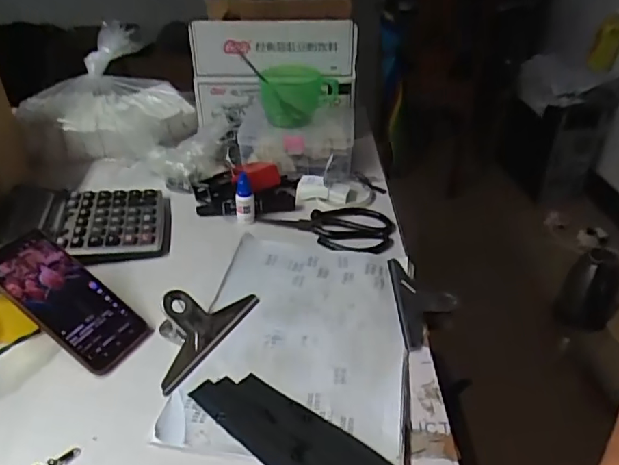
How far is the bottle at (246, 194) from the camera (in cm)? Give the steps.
Edge pixels: (242, 171), (246, 224)
True span ≈ 7.1 cm
Apparent span = √((246 - 242)² + (224 - 171)²) = 53 px
Focal length ≈ 530 px
Depth = focal length · true span / apparent span = 530 · 7.1 / 53 = 71.0 cm
